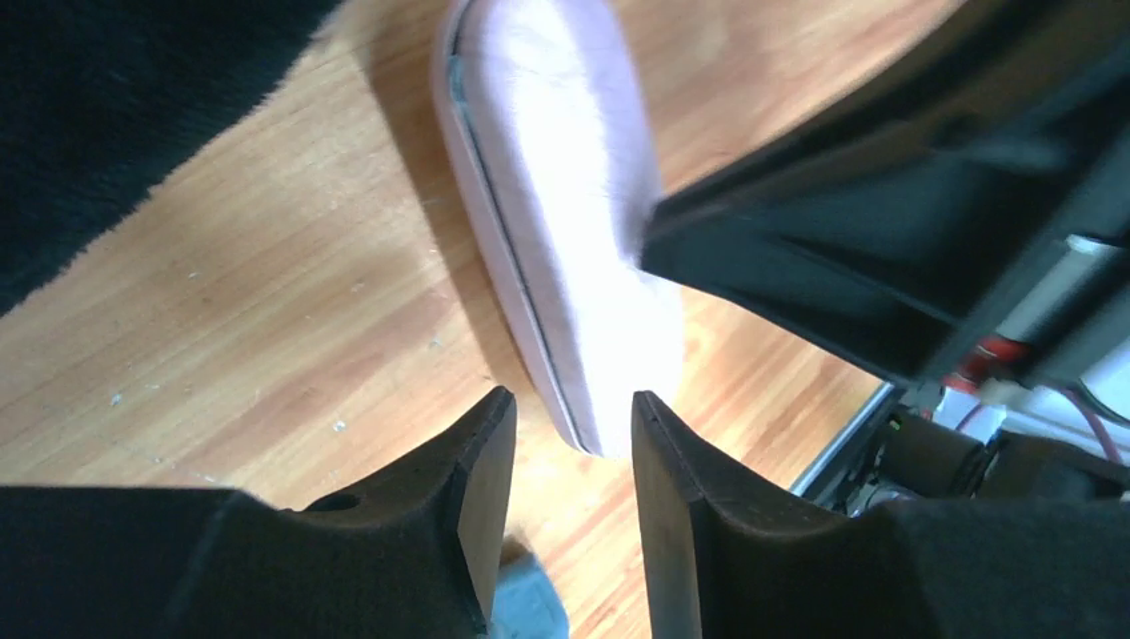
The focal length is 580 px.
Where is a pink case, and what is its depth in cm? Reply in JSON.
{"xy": [539, 103], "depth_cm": 14.2}
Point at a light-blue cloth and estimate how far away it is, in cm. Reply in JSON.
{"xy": [531, 615], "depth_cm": 25.3}
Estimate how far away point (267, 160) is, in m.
0.14
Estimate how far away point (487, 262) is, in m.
0.18
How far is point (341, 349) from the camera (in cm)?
17.2
